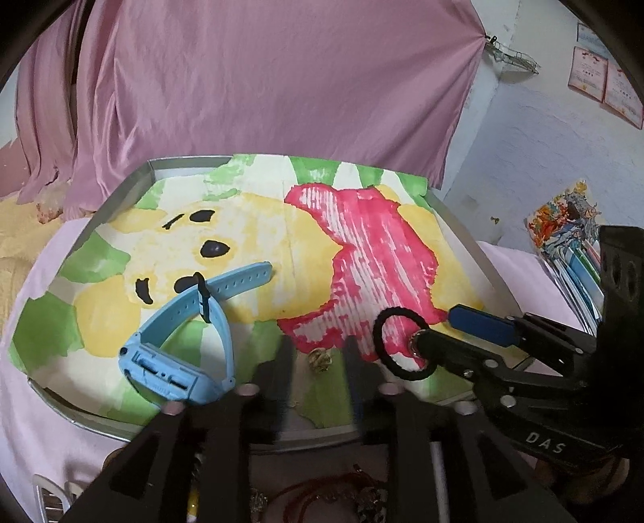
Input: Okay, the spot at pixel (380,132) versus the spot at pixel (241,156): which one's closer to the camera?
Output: The spot at pixel (241,156).
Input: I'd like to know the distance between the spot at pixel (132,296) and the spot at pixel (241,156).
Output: About 17.6 centimetres.
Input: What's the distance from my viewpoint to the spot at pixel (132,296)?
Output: About 13.2 centimetres.
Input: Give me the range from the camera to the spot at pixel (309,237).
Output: About 21.3 centimetres.
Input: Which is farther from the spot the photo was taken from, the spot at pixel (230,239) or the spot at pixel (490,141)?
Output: The spot at pixel (490,141).
